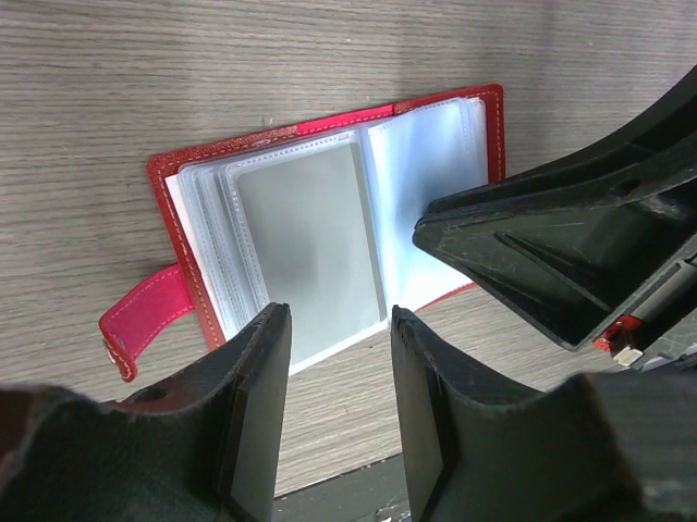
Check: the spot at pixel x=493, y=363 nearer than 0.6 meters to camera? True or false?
True
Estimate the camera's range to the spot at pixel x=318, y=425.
Roughly 22.7 centimeters from the viewpoint.
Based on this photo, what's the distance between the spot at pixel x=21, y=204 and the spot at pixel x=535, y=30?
It comes to 22.8 centimeters.
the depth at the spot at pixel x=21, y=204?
Roughly 14.1 centimeters.
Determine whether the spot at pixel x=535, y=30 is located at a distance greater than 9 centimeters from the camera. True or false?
True
